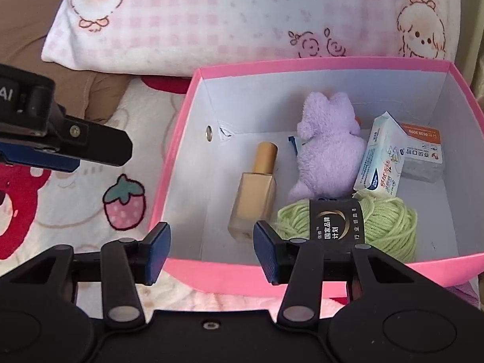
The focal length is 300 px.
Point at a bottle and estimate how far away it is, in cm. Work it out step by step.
Pixel: (257, 187)
Endpoints: (238, 187), (274, 197)
Size in the image = sqrt((274 - 238)**2 + (197 - 187)**2) = 37 px
Actual size ~ 3.7 cm
Distance = focal length * actual size / size in the image = 300 * 3.7 / 37 = 30.0 cm
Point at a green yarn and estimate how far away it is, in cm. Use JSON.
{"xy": [389, 223], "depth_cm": 18.8}
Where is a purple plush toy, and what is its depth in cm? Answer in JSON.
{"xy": [329, 158], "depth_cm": 24.9}
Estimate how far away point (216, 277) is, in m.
0.206
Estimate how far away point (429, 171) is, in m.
0.254
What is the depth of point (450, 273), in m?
0.159
